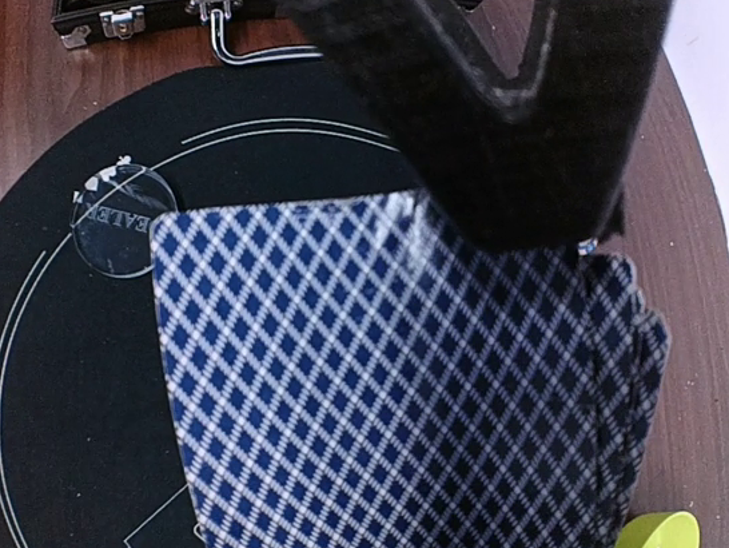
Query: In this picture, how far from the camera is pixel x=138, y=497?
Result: 207mm
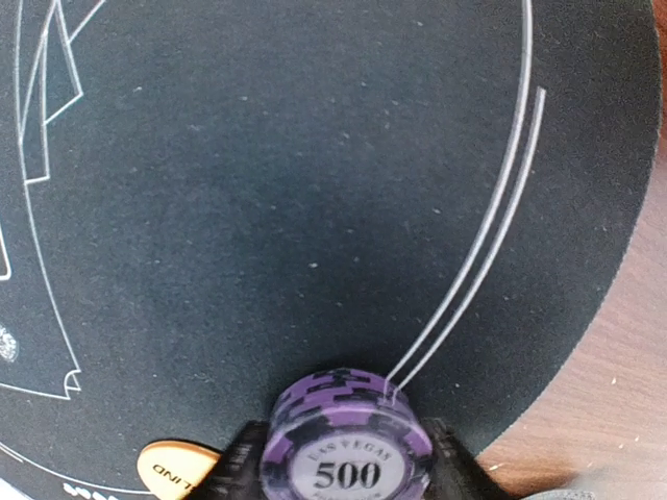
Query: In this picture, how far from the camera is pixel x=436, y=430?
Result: 80mm
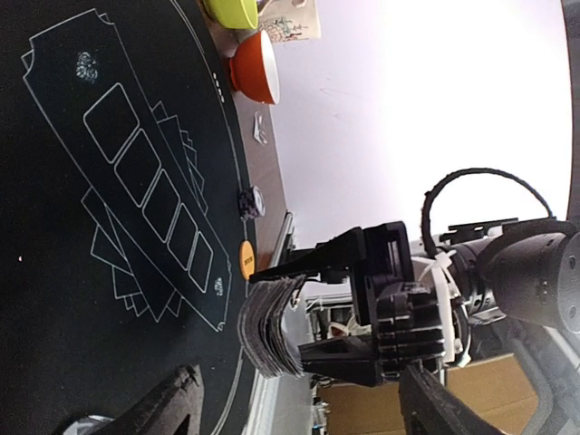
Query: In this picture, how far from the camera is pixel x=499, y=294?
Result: 157mm
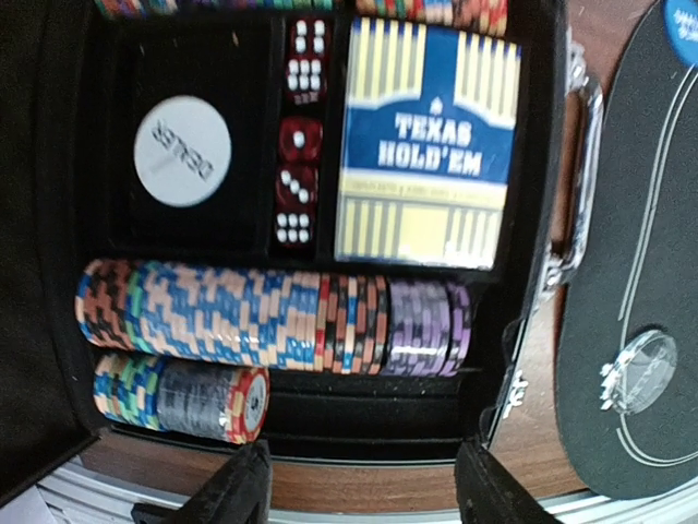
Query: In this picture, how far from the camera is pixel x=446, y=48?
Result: 114mm
